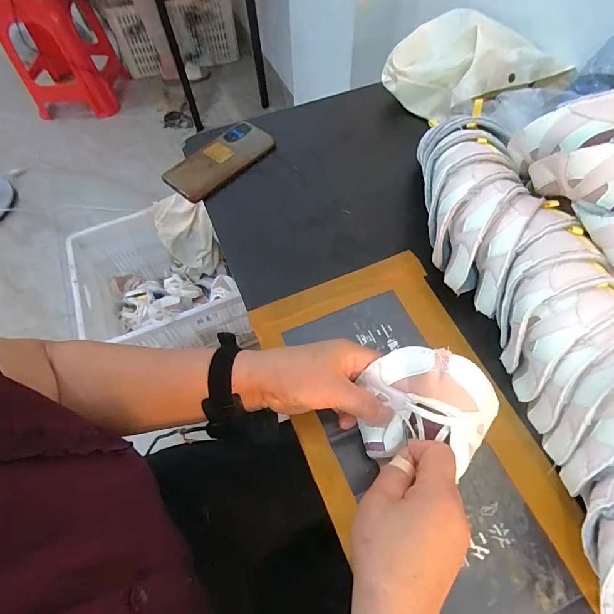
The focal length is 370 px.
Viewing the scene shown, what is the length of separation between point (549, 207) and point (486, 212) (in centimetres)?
6.2

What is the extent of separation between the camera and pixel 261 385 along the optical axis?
1.027ft

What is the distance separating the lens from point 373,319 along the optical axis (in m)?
0.417

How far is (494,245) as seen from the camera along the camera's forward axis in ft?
1.193

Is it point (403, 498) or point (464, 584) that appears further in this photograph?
point (464, 584)

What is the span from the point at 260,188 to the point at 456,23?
0.383 m

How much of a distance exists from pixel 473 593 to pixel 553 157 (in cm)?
38.1

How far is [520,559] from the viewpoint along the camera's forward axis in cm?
30.8

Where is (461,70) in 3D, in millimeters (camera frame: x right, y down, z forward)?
(224, -342, 532)

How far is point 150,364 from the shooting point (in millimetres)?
341

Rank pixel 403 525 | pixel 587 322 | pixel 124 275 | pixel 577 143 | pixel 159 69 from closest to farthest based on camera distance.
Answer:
pixel 403 525, pixel 587 322, pixel 577 143, pixel 124 275, pixel 159 69

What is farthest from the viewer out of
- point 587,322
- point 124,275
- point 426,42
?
point 124,275

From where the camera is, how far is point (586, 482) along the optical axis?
288 mm

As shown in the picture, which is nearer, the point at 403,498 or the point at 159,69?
the point at 403,498

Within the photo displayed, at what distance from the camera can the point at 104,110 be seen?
5.813 ft

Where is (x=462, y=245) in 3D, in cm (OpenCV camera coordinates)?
(16.4, -6.4, 38.7)

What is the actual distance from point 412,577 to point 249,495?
35.6cm

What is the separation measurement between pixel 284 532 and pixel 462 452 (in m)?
0.315

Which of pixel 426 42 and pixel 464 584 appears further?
pixel 426 42

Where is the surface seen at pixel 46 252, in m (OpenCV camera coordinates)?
(-1.044, -0.220, 1.474)

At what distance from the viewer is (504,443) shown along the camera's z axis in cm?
35.5

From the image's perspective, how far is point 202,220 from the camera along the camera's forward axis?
1.096 m

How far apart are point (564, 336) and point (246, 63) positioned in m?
2.007
